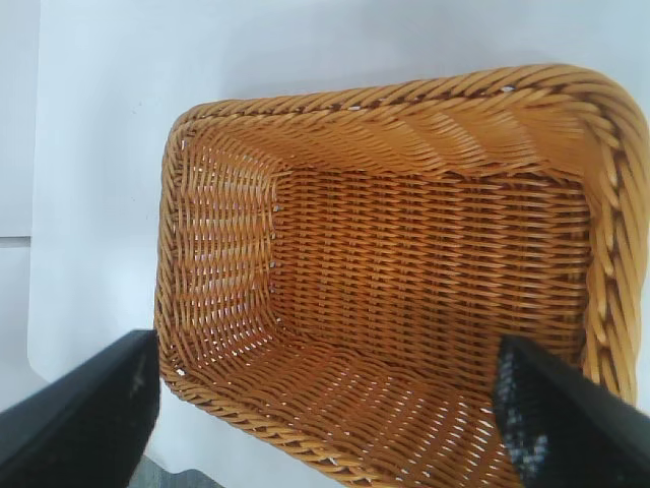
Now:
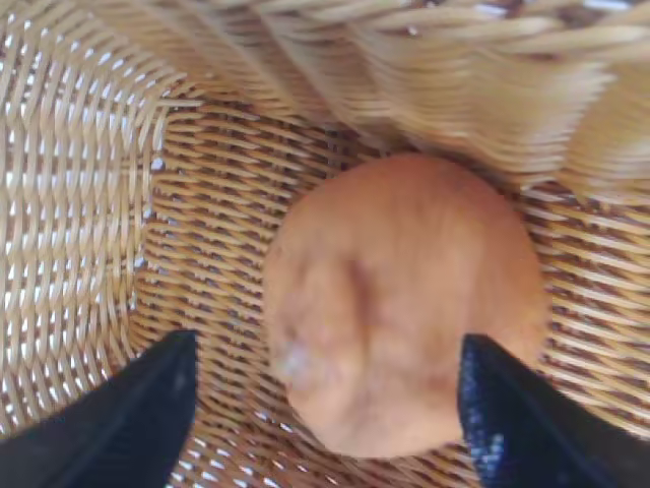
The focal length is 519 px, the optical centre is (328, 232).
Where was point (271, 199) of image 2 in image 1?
[329, 213]
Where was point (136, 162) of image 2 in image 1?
[264, 208]
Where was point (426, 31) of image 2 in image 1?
[337, 118]
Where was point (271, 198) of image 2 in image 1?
[329, 213]
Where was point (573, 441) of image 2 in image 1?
on the gripper
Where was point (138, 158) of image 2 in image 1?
[265, 206]
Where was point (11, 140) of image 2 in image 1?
[207, 203]
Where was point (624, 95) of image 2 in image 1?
[408, 125]
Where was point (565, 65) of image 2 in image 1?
[381, 120]
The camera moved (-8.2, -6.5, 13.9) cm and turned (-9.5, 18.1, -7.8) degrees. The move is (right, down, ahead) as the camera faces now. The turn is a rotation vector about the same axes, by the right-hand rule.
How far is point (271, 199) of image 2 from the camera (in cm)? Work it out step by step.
Match in image 1: (329, 213)
Lens distortion: small
With the camera's turn undone = (329, 213) rotated by (9.5, -18.1, 7.8) degrees = (167, 110)
Shift in x = 167 - 271 = -104 px
Pixels from centre = 167 - 328 = -161 px
Depth = (focal length × move right - pixels from centre × move ahead) / shift = (519 × (-8.2) - (-161) × 13.9) / (-104) = (-4255.8 - (-2237.9)) / (-104) = -2017.9 / (-104) = 19.4 cm
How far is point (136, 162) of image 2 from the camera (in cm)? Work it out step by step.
Match in image 1: (264, 208)
Lens distortion: small
With the camera's turn undone = (264, 208) rotated by (9.5, -18.1, 7.8) degrees = (92, 91)
Shift in y = 91 - 162 = -71 px
Pixels from centre = 91 - 232 = -141 px
Depth = (focal length × move down - pixels from centre × move ahead) / shift = (519 × (-6.5) - (-141) × 13.9) / (-71) = (-3373.5 - (-1959.9)) / (-71) = -1413.6 / (-71) = 19.9 cm
